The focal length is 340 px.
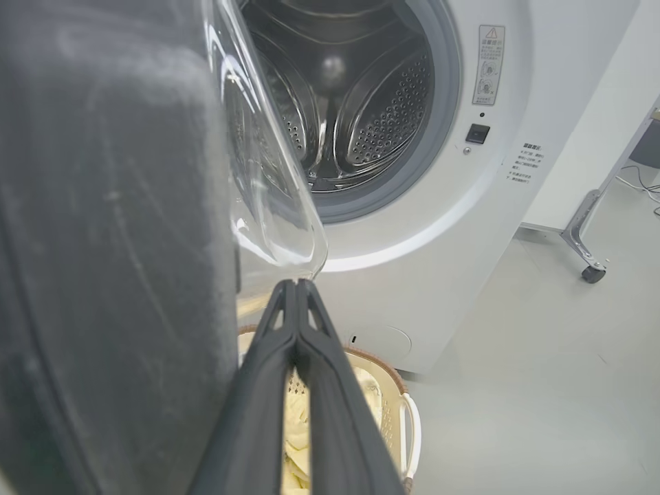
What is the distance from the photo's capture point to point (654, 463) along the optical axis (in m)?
0.643

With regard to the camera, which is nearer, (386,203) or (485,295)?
(386,203)

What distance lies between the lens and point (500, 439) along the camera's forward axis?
0.625 meters

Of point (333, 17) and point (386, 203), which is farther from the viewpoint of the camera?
point (333, 17)

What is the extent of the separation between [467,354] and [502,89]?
1.861ft

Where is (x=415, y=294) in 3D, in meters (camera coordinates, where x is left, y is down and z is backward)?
(-0.133, 0.074, -0.551)

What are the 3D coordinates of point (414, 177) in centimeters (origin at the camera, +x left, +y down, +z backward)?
(-10.9, -9.2, -45.7)

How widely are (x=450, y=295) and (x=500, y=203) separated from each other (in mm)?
163

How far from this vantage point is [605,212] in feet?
5.360

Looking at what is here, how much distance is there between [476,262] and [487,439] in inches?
13.40

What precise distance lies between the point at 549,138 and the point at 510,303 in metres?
0.654

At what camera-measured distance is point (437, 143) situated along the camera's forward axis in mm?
429

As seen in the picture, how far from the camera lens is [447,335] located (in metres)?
0.599

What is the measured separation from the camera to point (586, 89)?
1.215 feet

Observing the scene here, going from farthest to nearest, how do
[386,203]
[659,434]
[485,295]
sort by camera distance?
[485,295]
[659,434]
[386,203]

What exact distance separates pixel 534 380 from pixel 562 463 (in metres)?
0.171

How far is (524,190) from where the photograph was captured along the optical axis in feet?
1.444

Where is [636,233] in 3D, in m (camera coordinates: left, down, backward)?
(-1.281, -0.060, -1.507)

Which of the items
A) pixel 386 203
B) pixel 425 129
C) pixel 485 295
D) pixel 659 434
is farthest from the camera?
pixel 485 295

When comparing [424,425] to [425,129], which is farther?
[424,425]

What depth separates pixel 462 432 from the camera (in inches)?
24.41

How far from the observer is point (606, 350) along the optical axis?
871 millimetres

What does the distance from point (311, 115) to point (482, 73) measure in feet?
1.373
